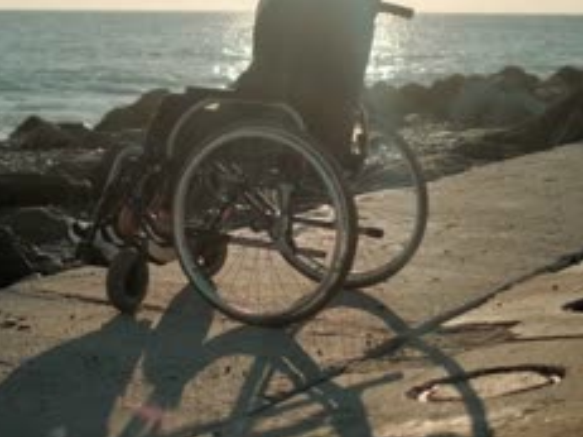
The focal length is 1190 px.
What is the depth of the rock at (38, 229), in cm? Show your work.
Endpoints: (6, 223), (67, 220)
Actual span ≈ 39.5 cm
Span in the image = sqrt((67 - 6)^2 + (223 - 220)^2) = 61 px
Distance from the camera = focal length * actual span / span in the image = 1190 * 39.5 / 61 = 770.6 cm
